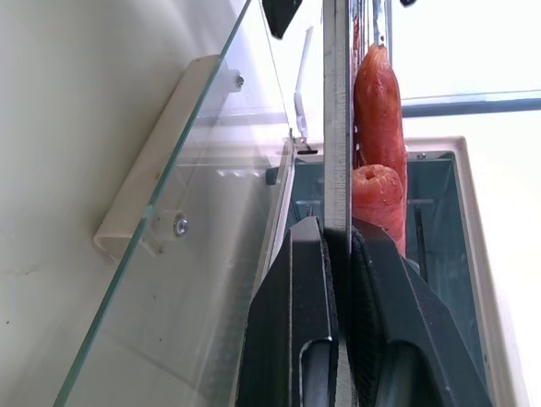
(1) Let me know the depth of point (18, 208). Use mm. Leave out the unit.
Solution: 132
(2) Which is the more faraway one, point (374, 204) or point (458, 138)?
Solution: point (458, 138)
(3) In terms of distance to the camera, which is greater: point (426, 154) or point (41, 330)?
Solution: point (426, 154)
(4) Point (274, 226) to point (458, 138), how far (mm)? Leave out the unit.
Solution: 159
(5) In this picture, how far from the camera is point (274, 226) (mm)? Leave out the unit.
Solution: 282
